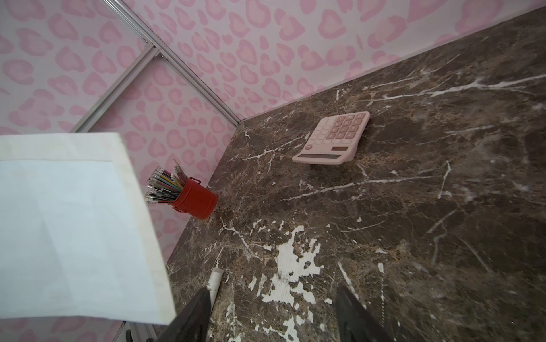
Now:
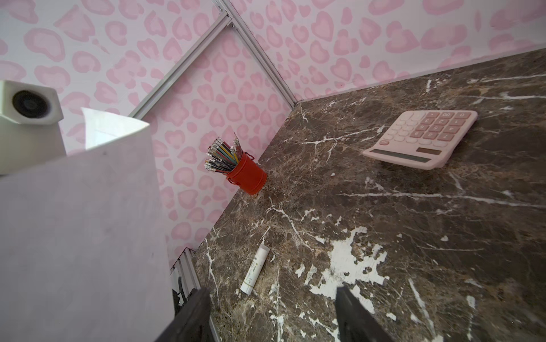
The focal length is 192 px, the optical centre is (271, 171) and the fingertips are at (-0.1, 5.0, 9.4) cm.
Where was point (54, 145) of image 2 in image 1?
out of view
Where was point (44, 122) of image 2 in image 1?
out of view
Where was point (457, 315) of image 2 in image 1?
[373, 282]
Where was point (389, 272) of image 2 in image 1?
[323, 261]
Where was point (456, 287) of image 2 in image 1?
[370, 259]
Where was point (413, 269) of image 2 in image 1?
[340, 252]
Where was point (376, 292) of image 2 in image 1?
[315, 283]
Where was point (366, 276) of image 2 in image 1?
[307, 270]
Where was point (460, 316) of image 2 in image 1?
[375, 283]
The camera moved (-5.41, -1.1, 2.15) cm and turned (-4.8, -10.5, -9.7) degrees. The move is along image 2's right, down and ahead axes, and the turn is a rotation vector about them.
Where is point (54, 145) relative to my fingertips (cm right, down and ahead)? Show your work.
In image 1: out of view, so can't triangulate
Depth by eye ≈ 18.3 cm
Right of the camera = (x − centre x) × depth ÷ focal length = (54 − 271) × 18.3 ÷ 192 = -20.7 cm
Down from the camera = (y − centre y) × depth ÷ focal length = (145 − 171) × 18.3 ÷ 192 = -2.5 cm
From the fingertips = (right, down, depth) − fingertips = (-20.7, -2.5, 18.3) − (-0.1, 5.0, 9.4) = (-20.6, -7.5, 8.9) cm
Is that point where the fingertips would close? no
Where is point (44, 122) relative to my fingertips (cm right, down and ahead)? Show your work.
In image 1: out of view, so can't triangulate
Depth by eye ≈ 17.0 cm
Right of the camera ≈ -20.2 cm
Down from the camera ≈ -4.0 cm
From the fingertips = (right, down, depth) − fingertips = (-20.2, -4.0, 17.0) − (-0.1, 5.0, 9.4) = (-20.1, -9.0, 7.6) cm
Is that point where the fingertips would close? no
